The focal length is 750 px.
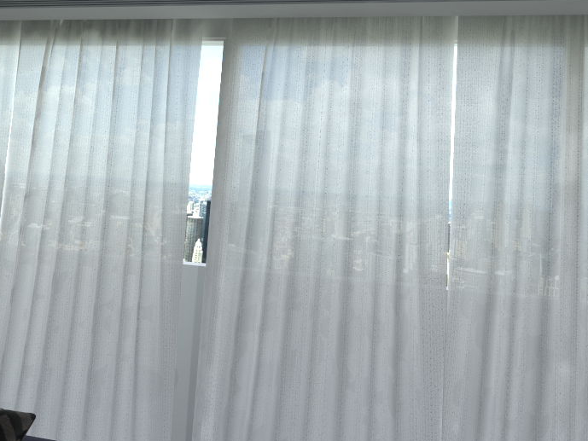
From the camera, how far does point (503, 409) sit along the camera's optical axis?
3.44 m

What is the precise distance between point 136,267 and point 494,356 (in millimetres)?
1788

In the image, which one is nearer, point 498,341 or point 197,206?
point 498,341

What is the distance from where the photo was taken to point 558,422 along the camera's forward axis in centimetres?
342

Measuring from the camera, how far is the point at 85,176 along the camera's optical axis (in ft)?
13.2

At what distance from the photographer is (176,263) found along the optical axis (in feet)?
12.7

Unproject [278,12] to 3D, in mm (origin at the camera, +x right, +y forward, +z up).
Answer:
(-71, 3562, 1004)

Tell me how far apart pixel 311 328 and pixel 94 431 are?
1271 millimetres

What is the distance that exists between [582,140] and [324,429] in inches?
69.0

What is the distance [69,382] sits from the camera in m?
3.98

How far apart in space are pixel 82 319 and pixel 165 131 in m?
1.08

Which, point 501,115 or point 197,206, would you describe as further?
point 197,206

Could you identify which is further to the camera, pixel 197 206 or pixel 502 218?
pixel 197 206

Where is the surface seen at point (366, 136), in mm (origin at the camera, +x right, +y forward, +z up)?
(348, 3633, 403)

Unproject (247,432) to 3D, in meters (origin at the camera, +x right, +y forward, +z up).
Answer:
(-0.23, 3.71, -0.99)

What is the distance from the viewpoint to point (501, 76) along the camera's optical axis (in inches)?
135

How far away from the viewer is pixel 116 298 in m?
3.97

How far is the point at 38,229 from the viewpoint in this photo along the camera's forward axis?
4.09 m

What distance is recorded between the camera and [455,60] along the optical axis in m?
3.73

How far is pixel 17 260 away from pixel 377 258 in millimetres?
1919

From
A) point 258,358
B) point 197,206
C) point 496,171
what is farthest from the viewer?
point 197,206

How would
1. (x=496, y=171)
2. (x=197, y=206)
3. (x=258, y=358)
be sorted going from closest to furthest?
(x=496, y=171) < (x=258, y=358) < (x=197, y=206)

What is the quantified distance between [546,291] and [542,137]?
675 millimetres
